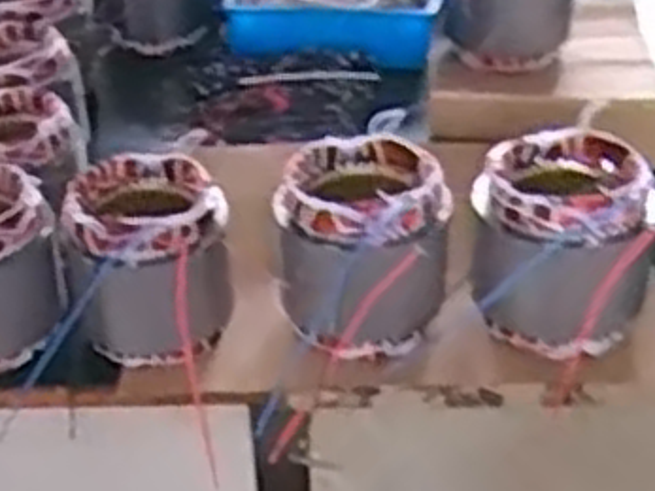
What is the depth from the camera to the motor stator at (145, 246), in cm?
118.7
